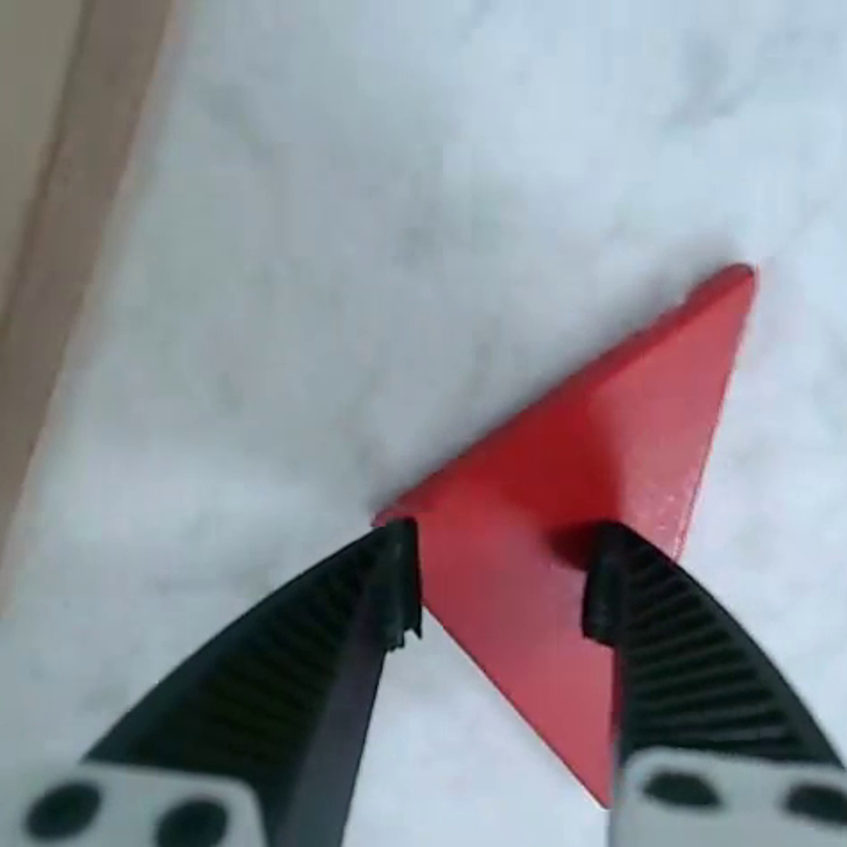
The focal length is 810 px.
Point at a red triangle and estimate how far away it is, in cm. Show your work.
Location: (604, 483)
Opposite edges: (443, 467), (686, 538)
Size in the image = sqrt((686 - 443)**2 + (538 - 467)**2) = 253 px
Physical size ~ 4.3 cm
Depth = focal length * physical size / size in the image = 810 * 4.3 / 253 = 13.8 cm
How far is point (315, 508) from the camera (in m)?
0.139
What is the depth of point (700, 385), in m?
0.127
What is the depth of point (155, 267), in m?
0.125
